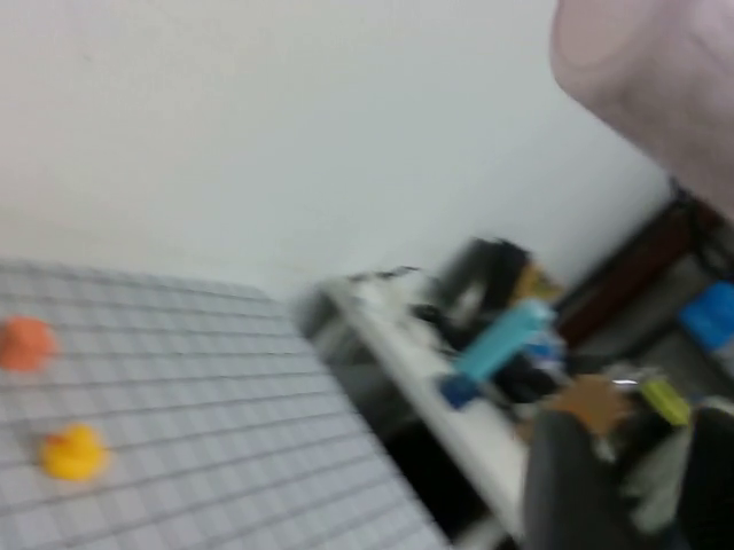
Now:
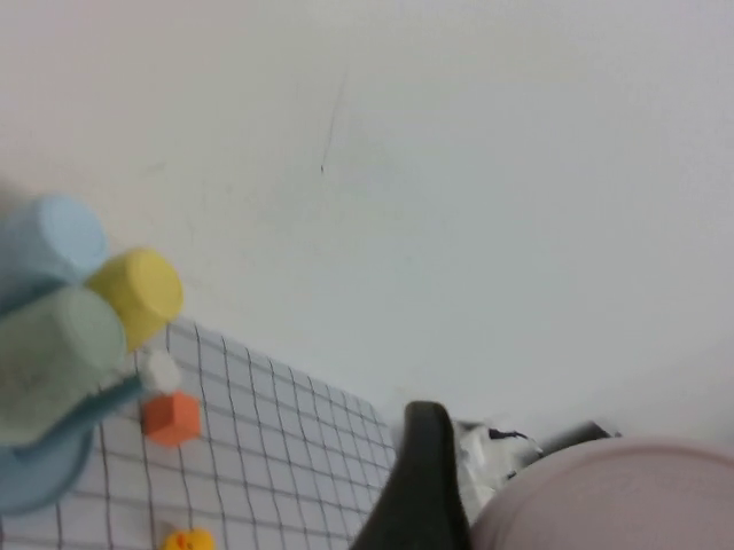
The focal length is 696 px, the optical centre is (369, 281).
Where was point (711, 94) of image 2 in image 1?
out of view
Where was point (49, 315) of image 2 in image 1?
out of view
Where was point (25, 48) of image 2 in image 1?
out of view
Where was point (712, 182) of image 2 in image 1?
out of view
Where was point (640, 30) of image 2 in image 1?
out of view
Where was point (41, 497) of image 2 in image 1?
out of view
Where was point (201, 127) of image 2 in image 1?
out of view
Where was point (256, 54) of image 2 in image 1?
out of view
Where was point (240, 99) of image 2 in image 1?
out of view
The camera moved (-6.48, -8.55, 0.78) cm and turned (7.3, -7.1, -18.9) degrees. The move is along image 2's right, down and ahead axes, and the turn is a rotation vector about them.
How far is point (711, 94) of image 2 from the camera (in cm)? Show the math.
Match in image 1: out of view, so can't triangulate
Depth ≈ 63.7 cm
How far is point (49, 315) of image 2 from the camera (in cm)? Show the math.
Match in image 1: out of view, so can't triangulate
Depth ≈ 39.4 cm
